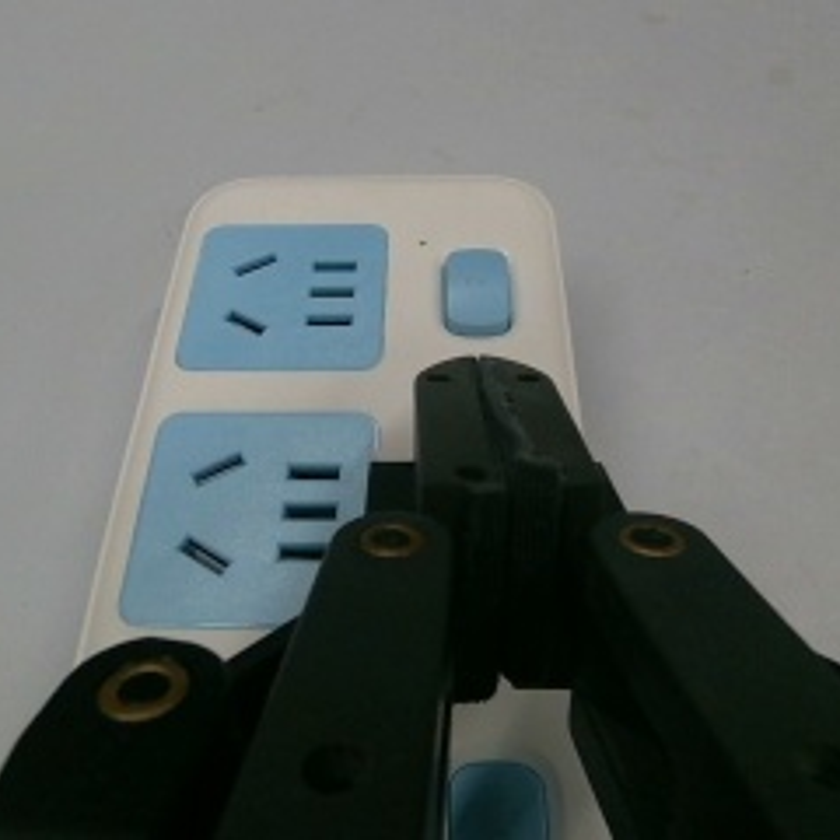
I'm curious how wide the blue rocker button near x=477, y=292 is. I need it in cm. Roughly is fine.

1 cm.

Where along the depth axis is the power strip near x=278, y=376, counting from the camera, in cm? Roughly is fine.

12 cm.

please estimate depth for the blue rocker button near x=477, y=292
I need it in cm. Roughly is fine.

13 cm.

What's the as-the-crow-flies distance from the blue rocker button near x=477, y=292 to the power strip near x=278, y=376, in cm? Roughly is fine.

4 cm.

